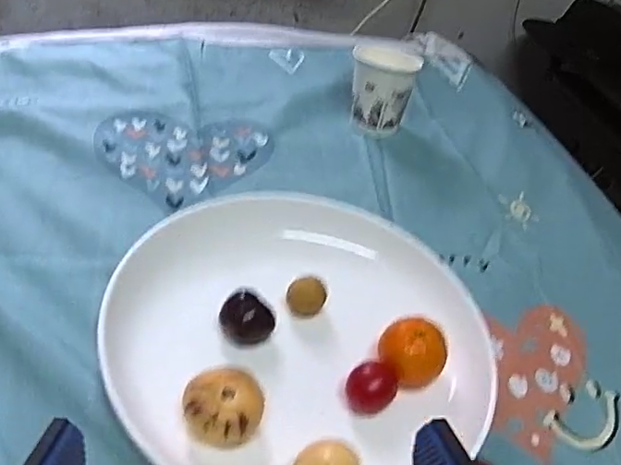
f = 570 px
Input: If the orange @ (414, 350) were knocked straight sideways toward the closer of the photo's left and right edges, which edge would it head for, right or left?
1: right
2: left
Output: 1
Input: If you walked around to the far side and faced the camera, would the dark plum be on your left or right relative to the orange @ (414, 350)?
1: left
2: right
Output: 2
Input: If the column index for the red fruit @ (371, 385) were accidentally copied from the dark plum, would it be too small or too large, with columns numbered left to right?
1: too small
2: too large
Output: 1
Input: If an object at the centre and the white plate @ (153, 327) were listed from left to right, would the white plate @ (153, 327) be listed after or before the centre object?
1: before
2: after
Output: 1
